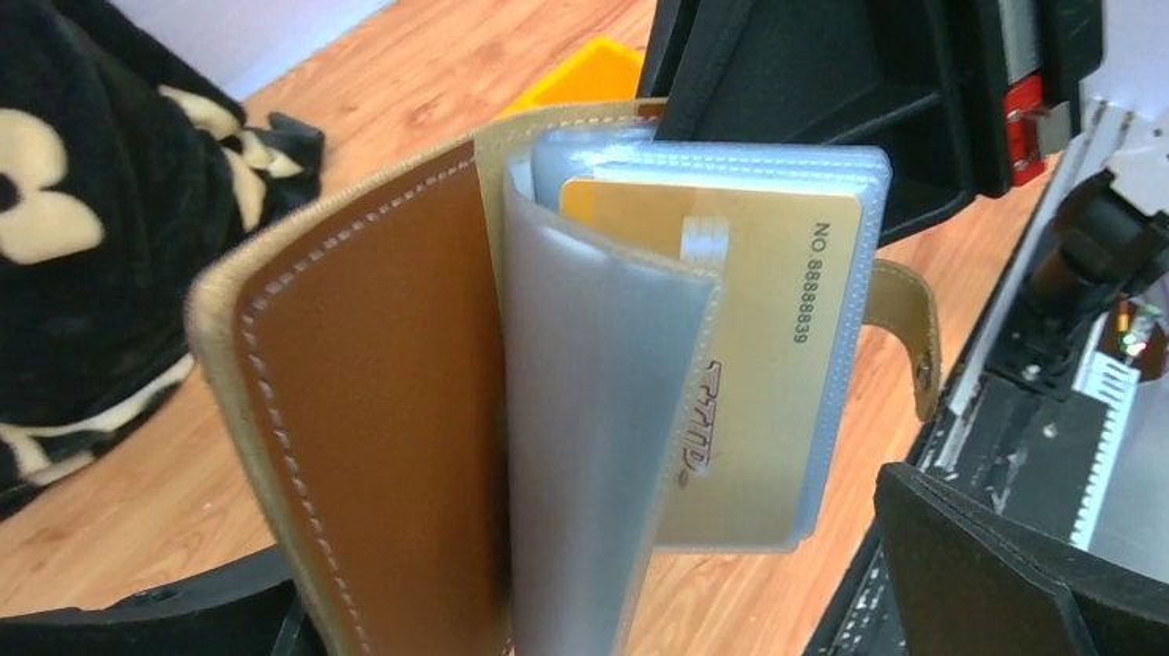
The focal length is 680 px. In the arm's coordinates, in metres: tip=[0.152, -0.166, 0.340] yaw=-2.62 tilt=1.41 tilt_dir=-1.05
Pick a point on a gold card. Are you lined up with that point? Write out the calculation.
Gold card: pixel (786, 235)
Where the gripper would land, going straight down: (676, 470)
Gap right in the picture: about 0.017 m
Gap up in the picture: about 0.024 m
Picture right, in the arm's axes = (cos(yaw), sin(yaw)) = (cos(-2.62), sin(-2.62)) = (-0.867, -0.498)
Picture up, in the arm's axes = (-sin(yaw), cos(yaw)) = (0.498, -0.867)
Move = gap right * picture right + gap up * picture up = 0.017 * (-0.867, -0.498) + 0.024 * (0.498, -0.867) = (-0.003, -0.029) m
Goal = tip + move = (0.152, -0.166) + (-0.003, -0.029) = (0.149, -0.195) m
Distance to move = sqrt((-0.003)^2 + (-0.029)^2) = 0.029 m
Lined up (within 0.02 m)? 0.029 >= 0.02, so no
